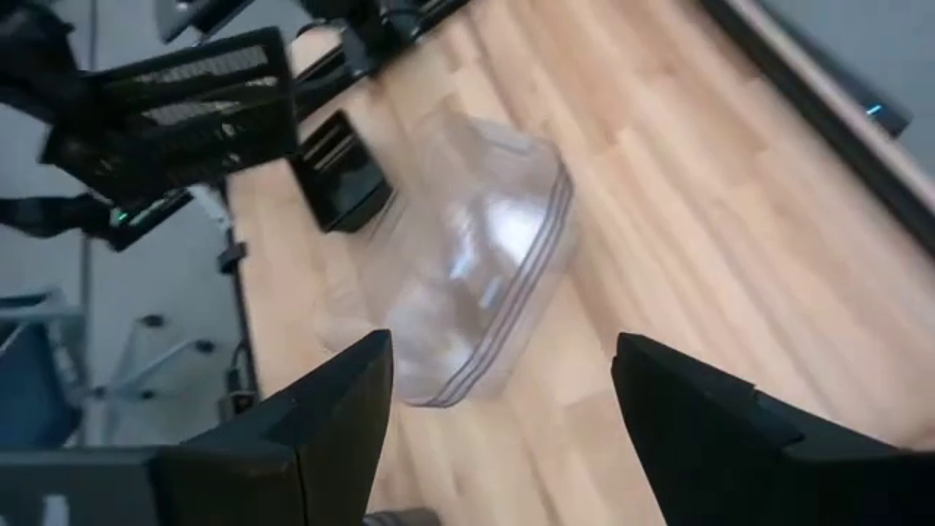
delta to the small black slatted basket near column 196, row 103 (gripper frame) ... Left 20.2cm; up 4.6cm; forward 25.8cm
